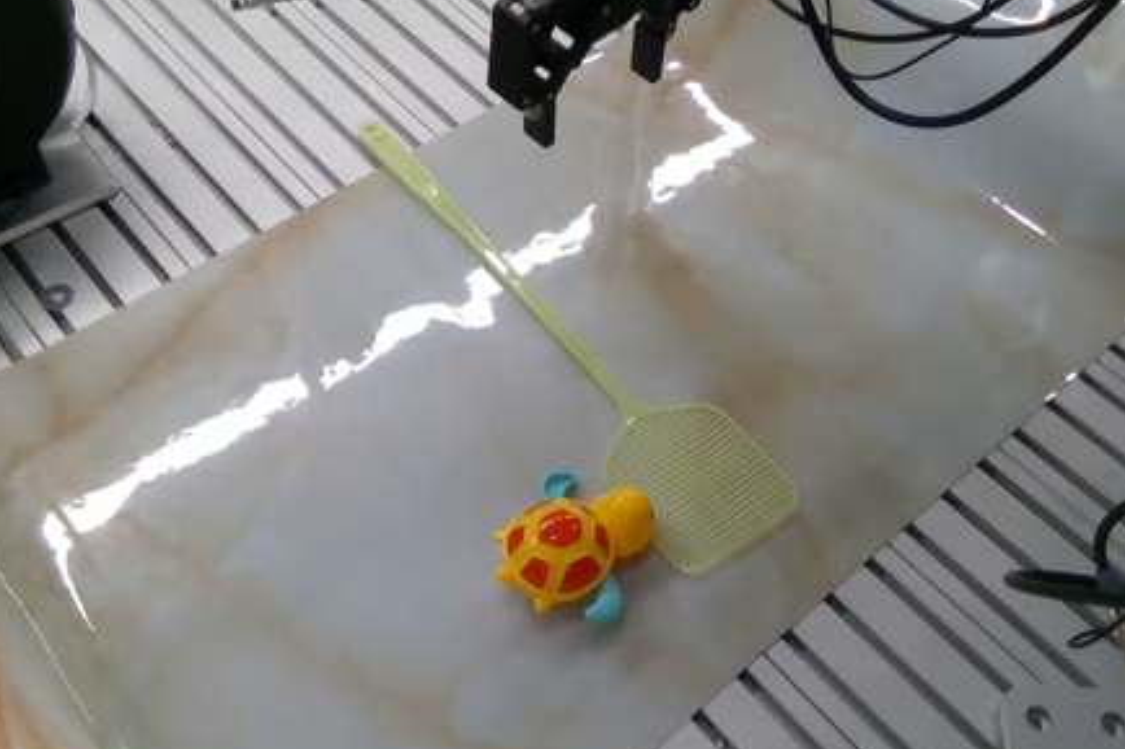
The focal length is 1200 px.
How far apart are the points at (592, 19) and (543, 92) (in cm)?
5.0
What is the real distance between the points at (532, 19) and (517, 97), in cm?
4.9
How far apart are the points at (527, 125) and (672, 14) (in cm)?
11.1
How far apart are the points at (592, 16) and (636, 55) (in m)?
0.102
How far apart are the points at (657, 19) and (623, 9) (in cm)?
2.8
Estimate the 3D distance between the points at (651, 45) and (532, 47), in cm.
11.8
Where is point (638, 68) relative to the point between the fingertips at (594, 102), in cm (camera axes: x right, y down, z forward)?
2.8, -2.5, 1.8
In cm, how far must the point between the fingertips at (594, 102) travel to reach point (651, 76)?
4.3
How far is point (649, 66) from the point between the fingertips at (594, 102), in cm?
4.3
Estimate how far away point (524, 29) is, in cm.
63.7
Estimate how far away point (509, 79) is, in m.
0.673
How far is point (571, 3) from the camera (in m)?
0.653
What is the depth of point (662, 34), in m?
0.732
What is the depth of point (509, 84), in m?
0.672
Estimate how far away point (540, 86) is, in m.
0.680
